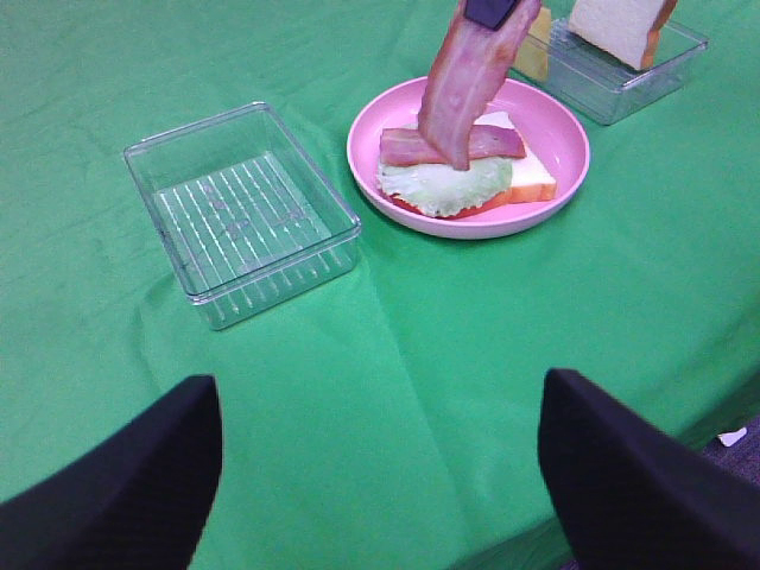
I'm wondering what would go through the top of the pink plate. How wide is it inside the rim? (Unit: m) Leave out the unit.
0.200
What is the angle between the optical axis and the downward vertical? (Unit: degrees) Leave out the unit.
38
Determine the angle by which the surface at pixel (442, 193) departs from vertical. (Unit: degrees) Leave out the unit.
83
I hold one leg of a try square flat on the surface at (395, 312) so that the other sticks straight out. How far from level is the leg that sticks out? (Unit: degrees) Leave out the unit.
90
